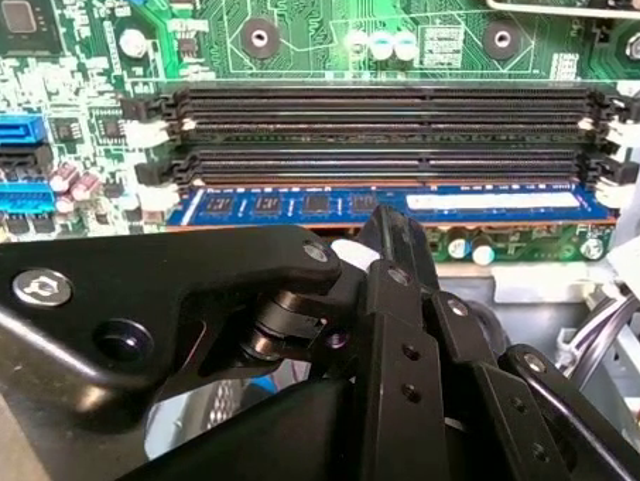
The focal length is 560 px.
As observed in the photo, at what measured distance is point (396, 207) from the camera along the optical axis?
0.559ft

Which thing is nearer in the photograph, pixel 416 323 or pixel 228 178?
pixel 416 323

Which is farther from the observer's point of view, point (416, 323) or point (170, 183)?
point (170, 183)

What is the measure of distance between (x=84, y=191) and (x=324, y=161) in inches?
3.12

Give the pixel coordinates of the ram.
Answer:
(342, 204)

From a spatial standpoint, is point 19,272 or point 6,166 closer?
point 19,272

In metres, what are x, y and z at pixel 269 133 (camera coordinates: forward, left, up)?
(0.185, 0.016, 0.035)

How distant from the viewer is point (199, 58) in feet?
0.587

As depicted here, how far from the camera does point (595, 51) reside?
0.556 ft

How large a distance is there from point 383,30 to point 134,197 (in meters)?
0.102

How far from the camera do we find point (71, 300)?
7.1 centimetres

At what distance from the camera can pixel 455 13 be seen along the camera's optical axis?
16.8 centimetres

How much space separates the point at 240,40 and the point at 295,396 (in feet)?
0.414

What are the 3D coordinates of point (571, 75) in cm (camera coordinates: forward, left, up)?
(17.3, -8.0, 5.3)

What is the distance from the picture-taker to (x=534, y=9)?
6.12 inches

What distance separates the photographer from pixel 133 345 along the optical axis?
7.2cm

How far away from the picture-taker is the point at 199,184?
19.1cm
